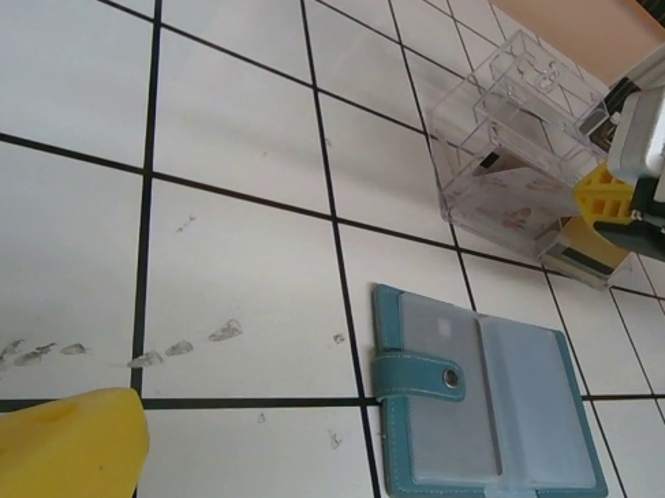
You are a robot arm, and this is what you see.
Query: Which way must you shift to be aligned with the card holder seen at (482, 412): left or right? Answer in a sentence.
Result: To center on the card holder seen at (482, 412), the arm must translate right.
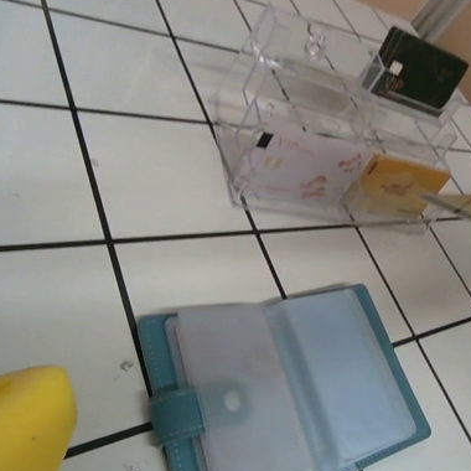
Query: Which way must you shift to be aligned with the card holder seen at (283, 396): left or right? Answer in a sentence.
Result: To center on the card holder seen at (283, 396), the arm must translate left.
